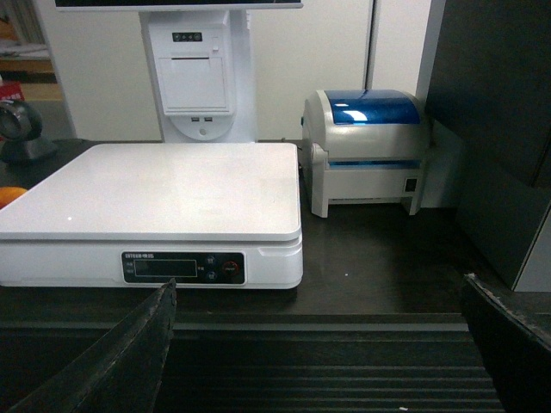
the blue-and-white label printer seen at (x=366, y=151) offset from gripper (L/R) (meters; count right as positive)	0.11
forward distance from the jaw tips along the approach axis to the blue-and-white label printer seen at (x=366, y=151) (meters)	0.40
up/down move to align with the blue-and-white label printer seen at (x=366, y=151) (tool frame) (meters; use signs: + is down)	0.10
